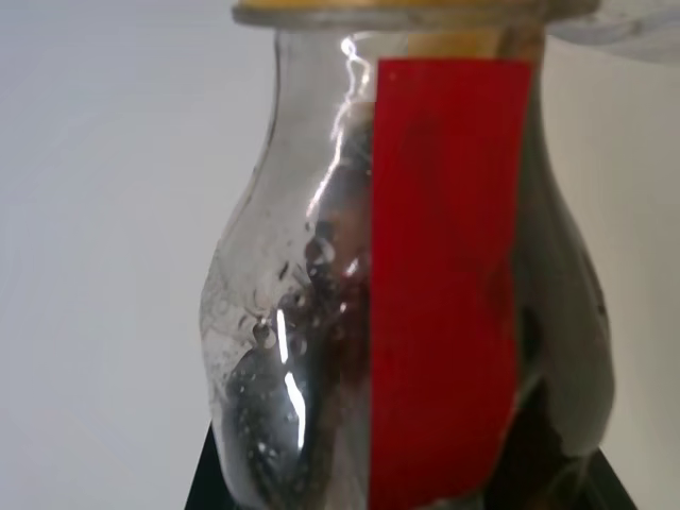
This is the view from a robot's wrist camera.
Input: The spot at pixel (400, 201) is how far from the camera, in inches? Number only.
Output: 3.6
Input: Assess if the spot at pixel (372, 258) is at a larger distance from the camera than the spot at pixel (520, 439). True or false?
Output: true
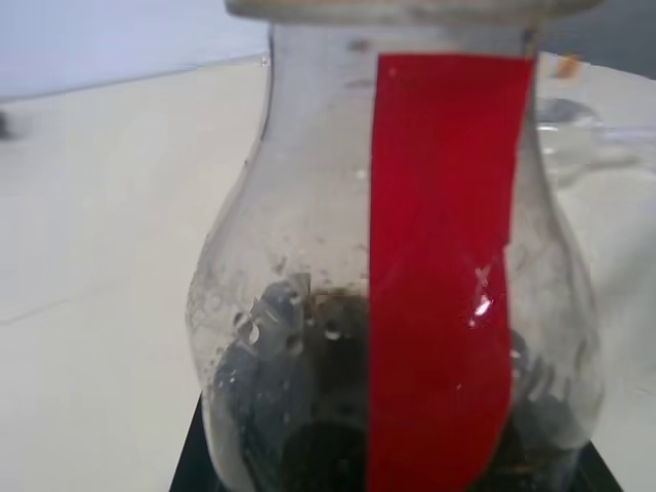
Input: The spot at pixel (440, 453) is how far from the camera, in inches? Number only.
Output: 2.2
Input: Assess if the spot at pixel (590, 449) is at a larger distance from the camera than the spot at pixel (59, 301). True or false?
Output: false
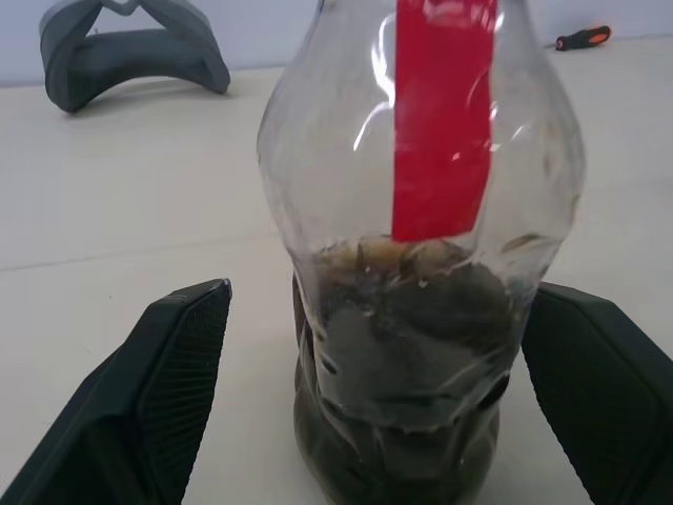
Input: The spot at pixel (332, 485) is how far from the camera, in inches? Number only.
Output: 3.7
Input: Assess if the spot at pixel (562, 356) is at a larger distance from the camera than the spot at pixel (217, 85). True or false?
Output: false
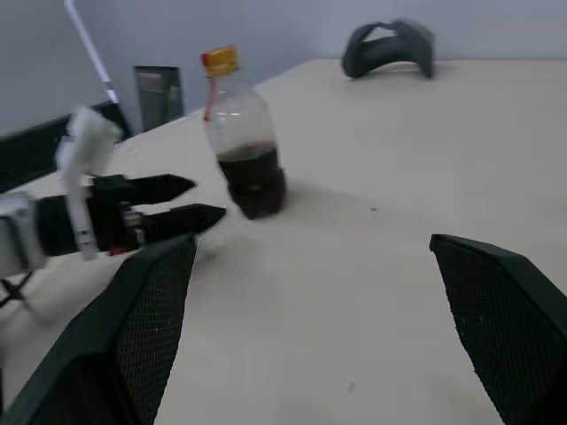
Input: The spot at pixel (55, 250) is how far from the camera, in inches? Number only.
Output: 10.1
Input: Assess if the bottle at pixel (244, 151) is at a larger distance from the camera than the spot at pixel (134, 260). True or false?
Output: true
